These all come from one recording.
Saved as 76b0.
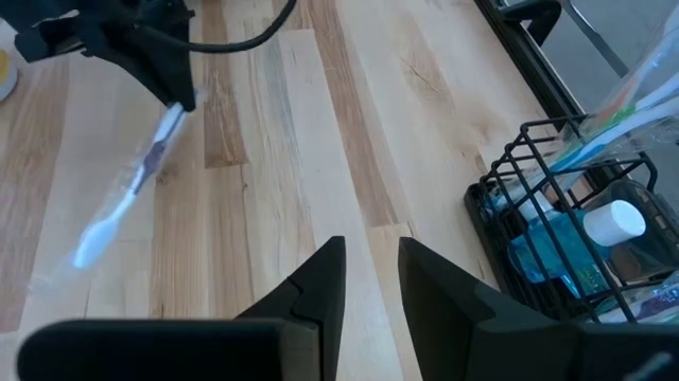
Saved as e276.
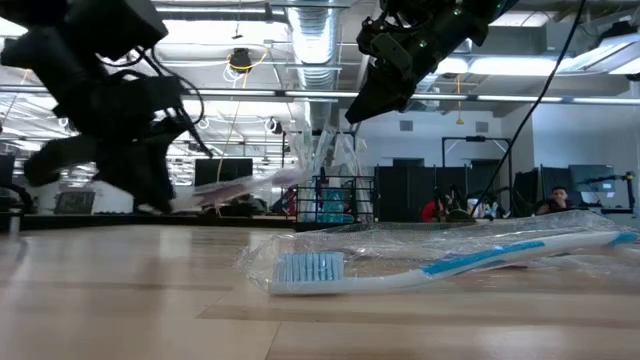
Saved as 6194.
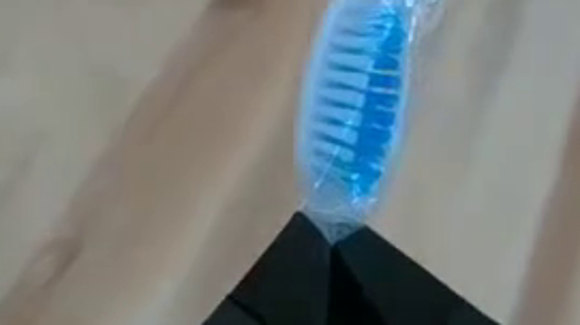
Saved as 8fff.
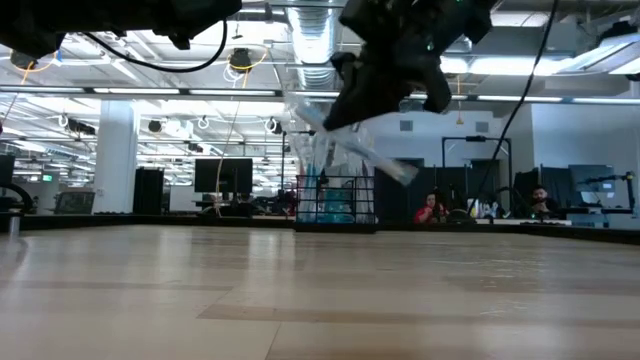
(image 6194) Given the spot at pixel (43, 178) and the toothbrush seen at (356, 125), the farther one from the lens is the spot at pixel (43, 178).
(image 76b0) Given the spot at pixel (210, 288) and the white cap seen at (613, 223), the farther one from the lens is the spot at pixel (210, 288).
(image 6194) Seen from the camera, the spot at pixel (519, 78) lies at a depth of 334 mm.
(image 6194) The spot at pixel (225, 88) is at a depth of 258 mm.
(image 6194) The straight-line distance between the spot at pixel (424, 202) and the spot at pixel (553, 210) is 73 mm.
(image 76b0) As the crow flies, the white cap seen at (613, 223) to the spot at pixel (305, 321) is 215 mm.
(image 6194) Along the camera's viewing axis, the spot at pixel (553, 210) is 321 mm out.
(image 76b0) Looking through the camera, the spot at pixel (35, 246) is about 274 mm away.
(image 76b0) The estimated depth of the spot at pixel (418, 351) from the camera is 86 mm.
